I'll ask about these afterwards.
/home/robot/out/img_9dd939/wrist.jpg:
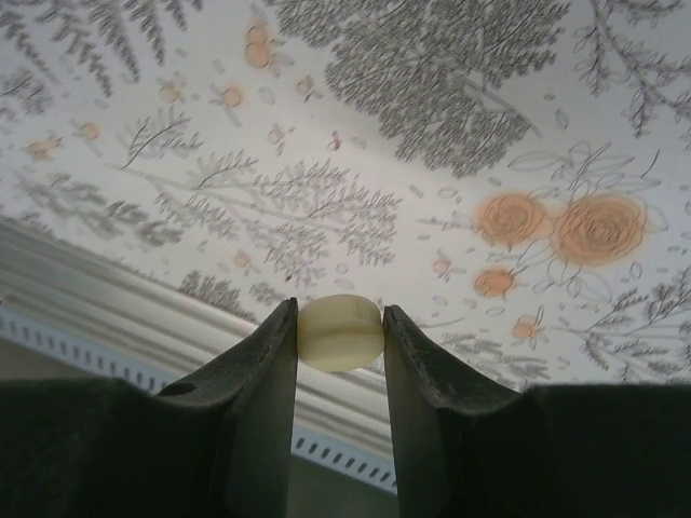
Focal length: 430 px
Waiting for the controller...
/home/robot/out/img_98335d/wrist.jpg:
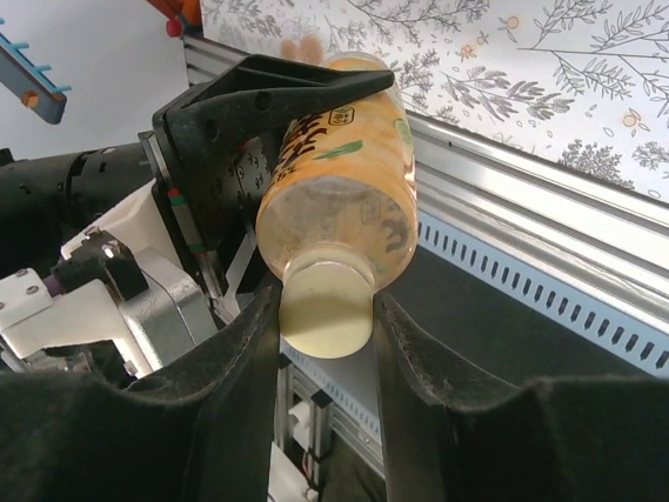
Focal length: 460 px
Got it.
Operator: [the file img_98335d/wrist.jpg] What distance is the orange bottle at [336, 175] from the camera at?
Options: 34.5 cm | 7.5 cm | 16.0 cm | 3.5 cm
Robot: 16.0 cm
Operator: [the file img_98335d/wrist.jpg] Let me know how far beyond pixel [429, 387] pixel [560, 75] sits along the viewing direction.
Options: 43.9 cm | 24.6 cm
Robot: 24.6 cm
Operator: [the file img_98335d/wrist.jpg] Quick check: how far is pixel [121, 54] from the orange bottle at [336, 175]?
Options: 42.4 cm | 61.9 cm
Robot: 61.9 cm
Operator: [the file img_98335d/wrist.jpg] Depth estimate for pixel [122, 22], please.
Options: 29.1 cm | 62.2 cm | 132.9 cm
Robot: 62.2 cm
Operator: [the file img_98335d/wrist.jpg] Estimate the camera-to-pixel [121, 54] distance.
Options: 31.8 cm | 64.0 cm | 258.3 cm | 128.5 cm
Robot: 64.0 cm
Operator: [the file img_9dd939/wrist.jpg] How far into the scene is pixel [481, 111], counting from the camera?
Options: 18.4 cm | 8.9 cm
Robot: 18.4 cm
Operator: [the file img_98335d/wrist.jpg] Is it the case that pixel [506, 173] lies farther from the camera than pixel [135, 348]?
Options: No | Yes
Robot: Yes
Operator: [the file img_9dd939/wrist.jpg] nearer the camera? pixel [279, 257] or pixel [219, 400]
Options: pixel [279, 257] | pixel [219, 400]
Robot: pixel [219, 400]
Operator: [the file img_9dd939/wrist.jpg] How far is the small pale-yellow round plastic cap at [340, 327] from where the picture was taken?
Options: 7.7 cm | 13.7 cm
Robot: 13.7 cm
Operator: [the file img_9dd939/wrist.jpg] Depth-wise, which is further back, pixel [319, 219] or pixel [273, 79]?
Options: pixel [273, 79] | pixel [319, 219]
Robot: pixel [319, 219]
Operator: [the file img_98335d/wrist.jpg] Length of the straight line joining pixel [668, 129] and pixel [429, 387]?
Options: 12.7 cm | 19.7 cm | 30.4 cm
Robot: 30.4 cm
